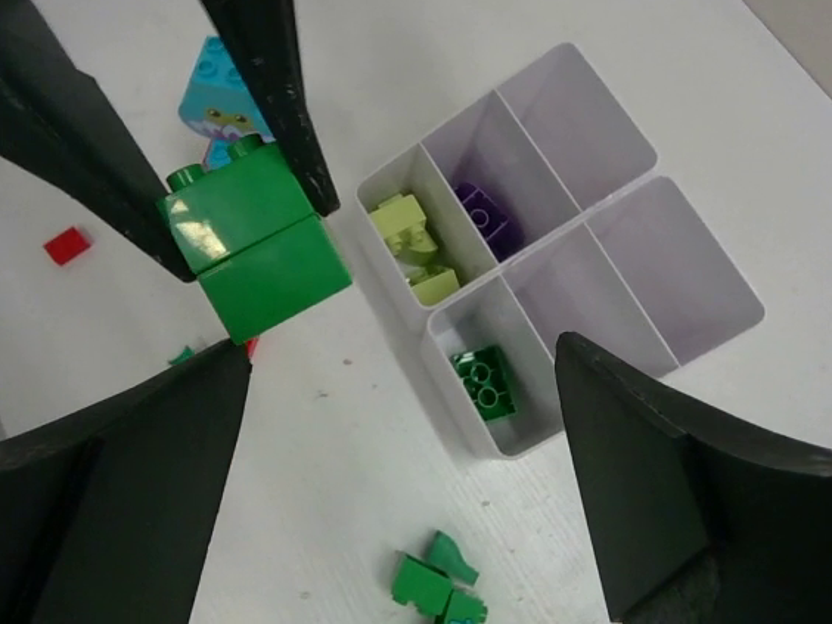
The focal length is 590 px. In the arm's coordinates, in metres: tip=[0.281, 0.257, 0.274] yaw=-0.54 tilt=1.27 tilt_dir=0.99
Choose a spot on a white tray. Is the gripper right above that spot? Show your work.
White tray: at (587, 263)
Where the gripper would land: (366, 450)
Gap right in the image ≈ 0.121 m
Gap up in the image ≈ 0.095 m
Image right, in the arm's axes = (cos(yaw), sin(yaw)) = (cos(-0.54), sin(-0.54)) = (0.858, -0.514)
Image up, in the arm's axes = (-sin(yaw), cos(yaw)) = (0.514, 0.858)
Move = gap right · image right + gap up · image up = 0.121 · (0.858, -0.514) + 0.095 · (0.514, 0.858) = (0.153, 0.019) m
Target = tip + move = (0.281, 0.257) + (0.153, 0.019) = (0.434, 0.276) m
Distance to move = √(0.153² + 0.019²) = 0.154 m
Lined up (within 0.02 m)? 0.154 ≥ 0.02, so no
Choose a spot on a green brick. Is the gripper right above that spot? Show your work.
Green brick: at (289, 270)
Where the gripper would land: (366, 450)
Gap right in the image ≈ -0.028 m
Gap up in the image ≈ 0.016 m
Image right, in the arm's axes = (cos(yaw), sin(yaw)) = (cos(-0.54), sin(-0.54)) = (0.858, -0.514)
Image up, in the arm's axes = (-sin(yaw), cos(yaw)) = (0.514, 0.858)
Move = gap right · image right + gap up · image up = -0.028 · (0.858, -0.514) + 0.016 · (0.514, 0.858) = (-0.016, 0.028) m
Target = tip + move = (0.281, 0.257) + (-0.016, 0.028) = (0.265, 0.285) m
Distance to move = √((-0.016)² + 0.028²) = 0.032 m
Lined up (within 0.02 m)? 0.032 ≥ 0.02, so no
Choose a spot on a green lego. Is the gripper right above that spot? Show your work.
Green lego: at (483, 369)
Where the gripper would land: (366, 450)
Gap right in the image ≈ 0.075 m
Gap up in the image ≈ 0.050 m
Image right, in the arm's axes = (cos(yaw), sin(yaw)) = (cos(-0.54), sin(-0.54)) = (0.858, -0.514)
Image up, in the arm's axes = (-sin(yaw), cos(yaw)) = (0.514, 0.858)
Move = gap right · image right + gap up · image up = 0.075 · (0.858, -0.514) + 0.050 · (0.514, 0.858) = (0.090, 0.004) m
Target = tip + move = (0.281, 0.257) + (0.090, 0.004) = (0.371, 0.261) m
Distance to move = √(0.090² + 0.004²) = 0.090 m
Lined up (within 0.02 m)? 0.090 ≥ 0.02, so no
